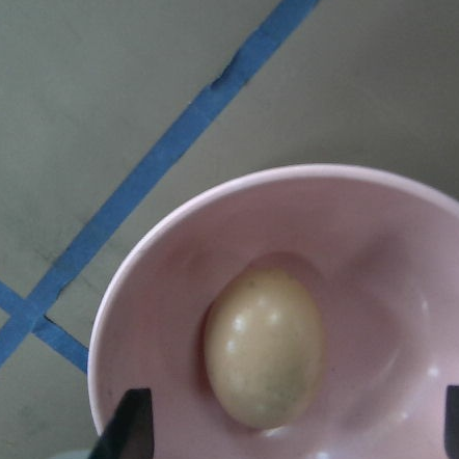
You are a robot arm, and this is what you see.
> In this wrist-cam shot, is the egg at (x=263, y=328) on the left or the right side of the fingers?
left
> How far is the egg at (x=263, y=328) from the tool's pointing line, up or down, in the wrist camera image, in cm?
2.3 up
